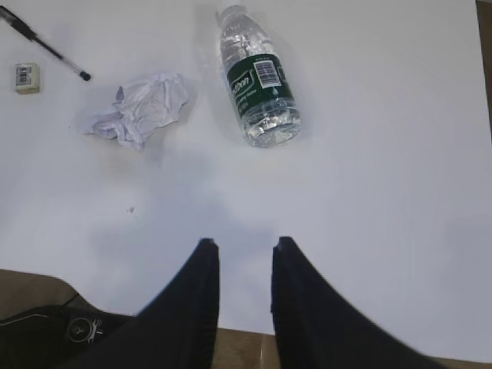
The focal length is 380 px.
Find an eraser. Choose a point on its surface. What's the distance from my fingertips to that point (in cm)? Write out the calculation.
Where the fingertips would meet: at (244, 249), depth: about 12.1 cm
Eraser: at (27, 77), depth: about 41.2 cm
Forward = object depth - fingertip depth = 41.2 - 12.1 = 29.1 cm
Right of the fingertips: about -23.8 cm
Down from the fingertips: about -12.6 cm
Straight-line distance = sqrt(forward^2 + right^2 + down^2) = sqrt(29.1^2 + (-23.8)^2 + (-12.6)^2) = 39.6 cm
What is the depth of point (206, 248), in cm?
10.8
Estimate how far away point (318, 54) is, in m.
0.467
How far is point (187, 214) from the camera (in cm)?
39.0
